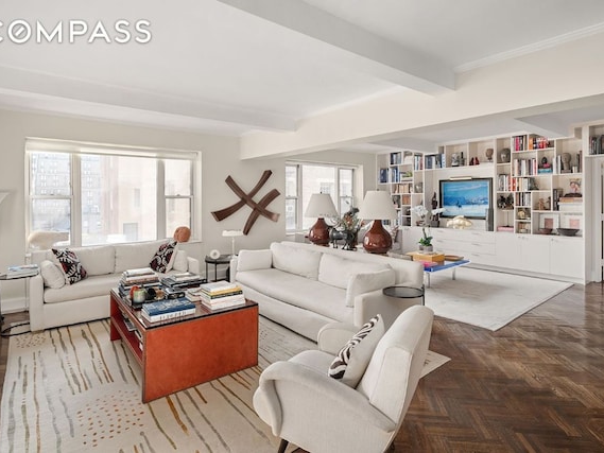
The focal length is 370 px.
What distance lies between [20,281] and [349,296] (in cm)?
418

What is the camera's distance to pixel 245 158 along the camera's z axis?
254 inches

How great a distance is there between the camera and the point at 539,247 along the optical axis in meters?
6.30

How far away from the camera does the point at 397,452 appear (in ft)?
6.49

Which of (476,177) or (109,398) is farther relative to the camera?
(476,177)

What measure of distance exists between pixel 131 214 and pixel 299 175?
11.5ft

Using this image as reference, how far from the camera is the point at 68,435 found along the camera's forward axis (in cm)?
213

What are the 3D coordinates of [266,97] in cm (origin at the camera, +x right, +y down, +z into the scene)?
(-41, -149, 424)

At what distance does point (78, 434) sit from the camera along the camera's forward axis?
7.03ft

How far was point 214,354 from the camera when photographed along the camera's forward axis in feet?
9.19

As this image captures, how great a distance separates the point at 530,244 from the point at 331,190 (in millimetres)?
4065

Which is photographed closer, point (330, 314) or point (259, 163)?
point (330, 314)

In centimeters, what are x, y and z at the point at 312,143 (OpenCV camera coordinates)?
(15, -114, 507)

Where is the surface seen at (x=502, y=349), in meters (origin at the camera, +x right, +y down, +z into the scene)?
(1.83, 1.12, 3.35)

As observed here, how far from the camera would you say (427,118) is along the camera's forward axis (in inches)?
144

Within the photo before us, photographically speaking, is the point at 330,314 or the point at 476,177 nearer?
the point at 330,314

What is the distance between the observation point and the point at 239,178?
21.6ft

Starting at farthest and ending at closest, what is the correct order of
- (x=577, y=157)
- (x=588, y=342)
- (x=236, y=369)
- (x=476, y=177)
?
1. (x=476, y=177)
2. (x=577, y=157)
3. (x=588, y=342)
4. (x=236, y=369)

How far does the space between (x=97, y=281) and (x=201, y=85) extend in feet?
8.18

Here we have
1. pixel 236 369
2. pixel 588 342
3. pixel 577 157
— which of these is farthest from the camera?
pixel 577 157

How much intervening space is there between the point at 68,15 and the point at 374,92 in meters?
2.84

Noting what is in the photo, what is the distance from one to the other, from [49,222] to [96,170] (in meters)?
0.95

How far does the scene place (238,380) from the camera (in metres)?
2.79
